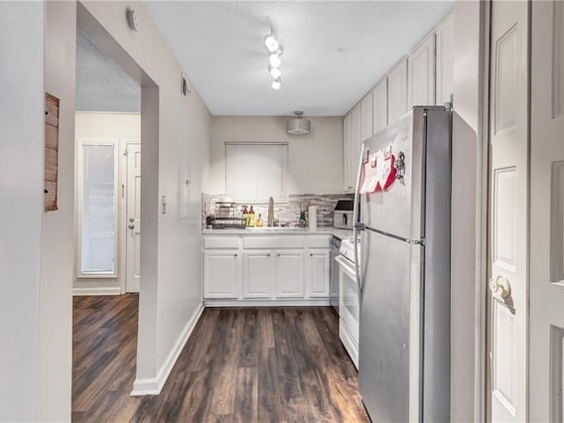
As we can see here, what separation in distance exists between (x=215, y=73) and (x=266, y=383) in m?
2.46

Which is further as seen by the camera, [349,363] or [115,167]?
[115,167]

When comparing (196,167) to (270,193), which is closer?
(196,167)

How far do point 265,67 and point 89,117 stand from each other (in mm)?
2763

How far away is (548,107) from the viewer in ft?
3.08

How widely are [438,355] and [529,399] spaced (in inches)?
15.5

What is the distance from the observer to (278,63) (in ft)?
7.77

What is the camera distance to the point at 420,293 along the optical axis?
137 centimetres

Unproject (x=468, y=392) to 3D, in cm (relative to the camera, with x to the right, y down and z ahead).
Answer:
(73, 71, 129)

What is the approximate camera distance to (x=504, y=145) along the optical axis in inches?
44.9

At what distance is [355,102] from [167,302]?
2.78m

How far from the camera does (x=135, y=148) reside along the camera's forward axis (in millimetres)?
4244

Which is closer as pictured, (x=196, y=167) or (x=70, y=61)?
(x=70, y=61)

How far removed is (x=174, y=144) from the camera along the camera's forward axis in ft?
8.19

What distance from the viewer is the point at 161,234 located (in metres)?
2.18

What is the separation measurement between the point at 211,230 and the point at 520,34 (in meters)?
3.19

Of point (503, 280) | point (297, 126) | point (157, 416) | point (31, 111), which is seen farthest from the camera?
point (297, 126)

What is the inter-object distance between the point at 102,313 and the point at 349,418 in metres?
2.91

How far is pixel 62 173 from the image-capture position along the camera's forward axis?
1.16 m

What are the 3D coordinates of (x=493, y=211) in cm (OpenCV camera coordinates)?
(78, 0, 120)

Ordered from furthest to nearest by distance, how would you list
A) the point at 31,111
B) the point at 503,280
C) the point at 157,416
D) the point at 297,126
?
the point at 297,126
the point at 157,416
the point at 503,280
the point at 31,111

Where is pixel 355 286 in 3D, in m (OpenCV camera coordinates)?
(0.53, 0.54, 2.38)

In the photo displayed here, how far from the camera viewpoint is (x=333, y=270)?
3661 mm
